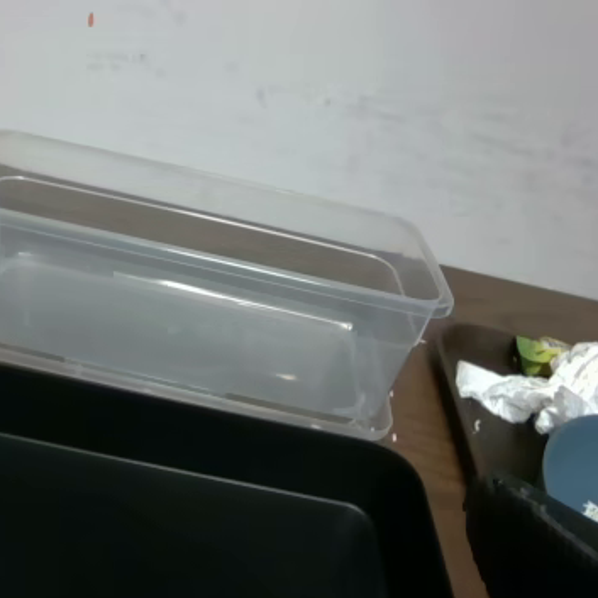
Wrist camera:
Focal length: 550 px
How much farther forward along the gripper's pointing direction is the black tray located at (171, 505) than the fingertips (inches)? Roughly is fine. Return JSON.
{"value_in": 5}
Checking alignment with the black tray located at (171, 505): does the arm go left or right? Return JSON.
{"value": "left"}
